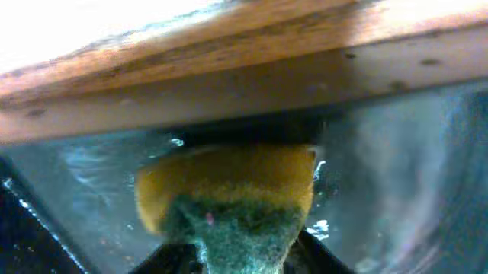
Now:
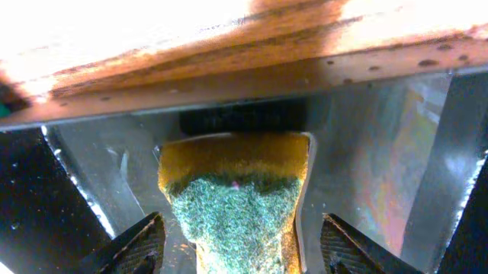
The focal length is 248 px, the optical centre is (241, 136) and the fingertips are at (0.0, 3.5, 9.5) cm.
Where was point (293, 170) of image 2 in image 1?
[295, 197]
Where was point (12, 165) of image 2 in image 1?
out of view
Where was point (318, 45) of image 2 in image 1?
[329, 34]
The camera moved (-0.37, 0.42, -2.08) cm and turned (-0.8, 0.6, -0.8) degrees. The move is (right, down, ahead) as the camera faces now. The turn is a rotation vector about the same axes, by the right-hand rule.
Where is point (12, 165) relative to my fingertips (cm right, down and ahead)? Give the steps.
Same point in image 1: out of view, so can't triangulate
Depth ≈ 9.0 cm
Right of the camera = (x - centre x) × depth / focal length = (12 - 241) × 9.0 / 248 = -8.3 cm
Down from the camera = (y - centre y) × depth / focal length = (165 - 136) × 9.0 / 248 = 1.1 cm
From the fingertips = (right, down, depth) - fingertips = (-8.3, 1.1, 9.0) - (0.0, 3.5, 9.5) = (-8.3, -2.4, -0.5) cm
Would closing now pinch that exact spot? no
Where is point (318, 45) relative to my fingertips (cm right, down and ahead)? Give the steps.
Same point in image 1: (329, 34)
Lens distortion: small
Corrected for the turn = (329, 34) rotated by (0.8, -0.6, 0.8) degrees = (328, 32)
Shift in y = 32 - 45 = -13 px
Pixels from centre = 32 - 136 = -104 px
Depth = (focal length × move down - pixels from centre × move ahead) / shift = (248 × 0.42 - (-104) × (-2.08)) / (-13) = (104.16 - 216.32) / (-13) = -112.16 / (-13) = 8.6 cm
Right of the camera = (x - centre x) × depth / focal length = (318 - 241) × 8.6 / 248 = 2.7 cm
Down from the camera = (y - centre y) × depth / focal length = (45 - 136) × 8.6 / 248 = -3.2 cm
From the fingertips = (right, down, depth) - fingertips = (2.7, -3.2, 8.6) - (0.0, 3.5, 9.5) = (2.7, -6.7, -0.9) cm
Would closing now pinch that exact spot? no
